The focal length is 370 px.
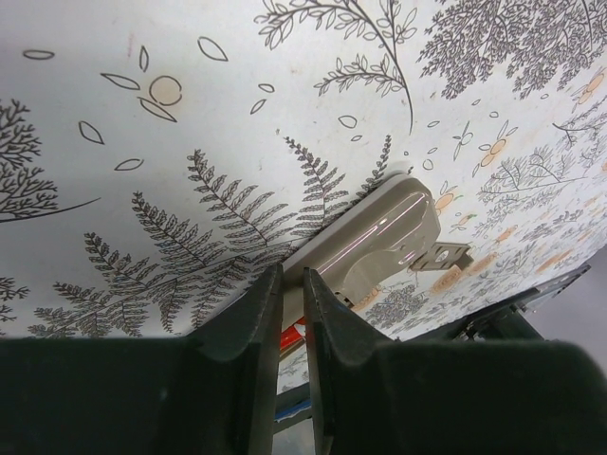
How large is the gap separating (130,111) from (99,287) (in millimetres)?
62

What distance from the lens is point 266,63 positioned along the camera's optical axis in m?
0.092

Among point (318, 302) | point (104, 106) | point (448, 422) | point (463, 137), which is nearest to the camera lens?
point (448, 422)

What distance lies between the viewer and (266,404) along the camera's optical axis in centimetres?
9.4

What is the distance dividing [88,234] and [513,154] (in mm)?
203

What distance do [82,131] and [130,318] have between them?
0.079m

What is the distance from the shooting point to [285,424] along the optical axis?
0.379 metres

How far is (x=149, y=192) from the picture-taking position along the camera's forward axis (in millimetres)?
102

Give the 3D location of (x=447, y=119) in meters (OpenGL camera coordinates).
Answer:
(0.060, 0.044, -0.146)

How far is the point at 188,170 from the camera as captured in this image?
0.338ft

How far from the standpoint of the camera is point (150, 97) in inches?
3.31

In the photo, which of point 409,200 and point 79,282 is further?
point 409,200

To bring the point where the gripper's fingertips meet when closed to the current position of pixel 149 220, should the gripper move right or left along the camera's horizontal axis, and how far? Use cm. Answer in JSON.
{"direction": "left", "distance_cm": 4.2}

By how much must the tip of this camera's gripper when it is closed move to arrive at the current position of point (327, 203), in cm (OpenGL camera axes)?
(1.4, 2.9, 0.3)

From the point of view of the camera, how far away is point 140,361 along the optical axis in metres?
0.033

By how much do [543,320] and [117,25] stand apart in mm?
900

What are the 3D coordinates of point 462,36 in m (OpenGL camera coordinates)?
(0.053, 0.062, -0.118)

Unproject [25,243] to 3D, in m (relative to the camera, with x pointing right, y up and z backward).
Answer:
(-0.069, -0.003, -0.094)

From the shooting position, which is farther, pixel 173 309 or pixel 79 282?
pixel 173 309

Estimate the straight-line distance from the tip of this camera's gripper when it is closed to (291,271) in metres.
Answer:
0.002

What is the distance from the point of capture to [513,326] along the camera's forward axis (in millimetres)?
510

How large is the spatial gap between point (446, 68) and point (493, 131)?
0.061m

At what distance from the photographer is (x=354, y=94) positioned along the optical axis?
11.3 centimetres

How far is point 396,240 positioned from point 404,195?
2.2 centimetres

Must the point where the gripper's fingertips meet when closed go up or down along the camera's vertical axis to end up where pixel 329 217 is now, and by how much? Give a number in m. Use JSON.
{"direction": "up", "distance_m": 0.024}

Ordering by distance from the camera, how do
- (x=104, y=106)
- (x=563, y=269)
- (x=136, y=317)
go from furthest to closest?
(x=563, y=269) > (x=136, y=317) > (x=104, y=106)

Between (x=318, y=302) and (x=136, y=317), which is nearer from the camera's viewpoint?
(x=318, y=302)
